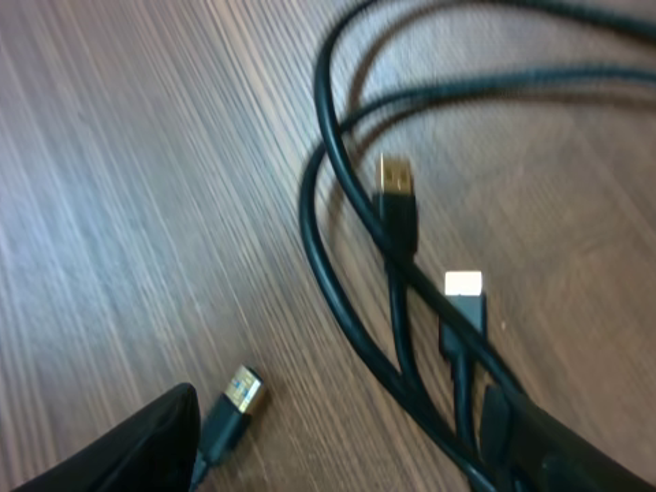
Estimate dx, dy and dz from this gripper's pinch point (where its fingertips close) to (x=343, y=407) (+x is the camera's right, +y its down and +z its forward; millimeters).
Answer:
(2, 21, 58)

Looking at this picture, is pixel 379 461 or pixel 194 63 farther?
pixel 194 63

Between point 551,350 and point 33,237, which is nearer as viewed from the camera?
point 551,350

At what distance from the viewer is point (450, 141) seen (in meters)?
0.161

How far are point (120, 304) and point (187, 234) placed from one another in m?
0.038

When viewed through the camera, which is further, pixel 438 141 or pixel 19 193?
pixel 19 193

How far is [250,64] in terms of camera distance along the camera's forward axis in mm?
183

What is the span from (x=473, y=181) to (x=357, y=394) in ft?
0.281

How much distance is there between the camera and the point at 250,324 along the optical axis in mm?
164

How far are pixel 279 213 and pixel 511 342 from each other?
0.310ft

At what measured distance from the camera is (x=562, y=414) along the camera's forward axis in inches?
5.45

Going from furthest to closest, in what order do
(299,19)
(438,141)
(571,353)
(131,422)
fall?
(299,19) → (438,141) → (571,353) → (131,422)

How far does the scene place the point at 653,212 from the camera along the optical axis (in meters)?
0.143

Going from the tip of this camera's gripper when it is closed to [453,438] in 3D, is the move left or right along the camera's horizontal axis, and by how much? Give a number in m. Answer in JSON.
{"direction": "right", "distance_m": 0.037}

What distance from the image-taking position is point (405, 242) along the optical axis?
6.14 inches

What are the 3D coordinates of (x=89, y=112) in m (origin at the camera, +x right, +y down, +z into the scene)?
(-0.103, -0.058, 0.195)

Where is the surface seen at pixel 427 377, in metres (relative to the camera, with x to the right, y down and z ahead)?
(0.034, 0.045, 0.149)

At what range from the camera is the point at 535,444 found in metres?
0.072

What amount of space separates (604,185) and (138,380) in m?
0.182

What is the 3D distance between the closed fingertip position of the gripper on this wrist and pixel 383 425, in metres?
0.062

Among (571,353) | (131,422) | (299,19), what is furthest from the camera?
(299,19)

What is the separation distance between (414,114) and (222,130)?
0.077 metres

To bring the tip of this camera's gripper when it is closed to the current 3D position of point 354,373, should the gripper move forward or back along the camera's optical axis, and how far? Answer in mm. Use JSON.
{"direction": "forward", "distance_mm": 59}

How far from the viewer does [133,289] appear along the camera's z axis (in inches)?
6.93

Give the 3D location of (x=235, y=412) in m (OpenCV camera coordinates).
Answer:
(-0.031, 0.056, 0.152)

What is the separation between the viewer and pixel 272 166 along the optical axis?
6.83 inches

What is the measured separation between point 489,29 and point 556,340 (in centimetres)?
11.7
